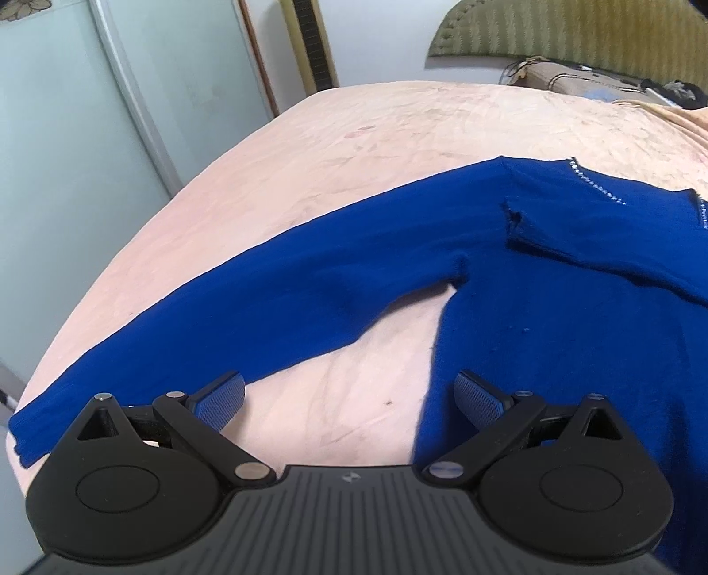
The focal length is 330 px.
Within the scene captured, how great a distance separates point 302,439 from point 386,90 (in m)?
0.640

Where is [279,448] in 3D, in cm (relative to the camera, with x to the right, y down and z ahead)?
(-3.6, 7.7, 15.0)

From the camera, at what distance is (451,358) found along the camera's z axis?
16.4cm

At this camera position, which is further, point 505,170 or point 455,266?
point 505,170

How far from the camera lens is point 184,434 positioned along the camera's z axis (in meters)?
0.071

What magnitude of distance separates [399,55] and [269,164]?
44.33 inches

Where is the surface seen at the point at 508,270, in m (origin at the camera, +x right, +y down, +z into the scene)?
(0.102, -0.015, 0.197)

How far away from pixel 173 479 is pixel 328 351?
13.5 cm

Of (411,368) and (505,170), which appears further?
(505,170)

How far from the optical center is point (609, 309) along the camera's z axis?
6.29 inches

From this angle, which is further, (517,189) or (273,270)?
(517,189)

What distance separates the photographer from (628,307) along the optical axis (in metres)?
0.157

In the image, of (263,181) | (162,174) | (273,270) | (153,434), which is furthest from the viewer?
(162,174)

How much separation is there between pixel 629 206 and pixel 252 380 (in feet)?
1.131

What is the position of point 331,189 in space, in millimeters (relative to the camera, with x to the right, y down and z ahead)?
(-19, -101, 310)

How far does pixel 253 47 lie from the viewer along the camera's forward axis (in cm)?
110.9

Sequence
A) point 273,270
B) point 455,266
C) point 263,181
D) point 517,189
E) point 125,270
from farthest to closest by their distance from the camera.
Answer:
point 263,181 → point 125,270 → point 517,189 → point 273,270 → point 455,266

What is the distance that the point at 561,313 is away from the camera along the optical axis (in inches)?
6.55

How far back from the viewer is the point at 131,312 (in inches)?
9.63

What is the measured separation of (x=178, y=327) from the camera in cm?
20.5

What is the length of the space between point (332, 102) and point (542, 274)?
53.8 centimetres

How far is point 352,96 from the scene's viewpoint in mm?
571

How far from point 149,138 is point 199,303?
0.776 metres
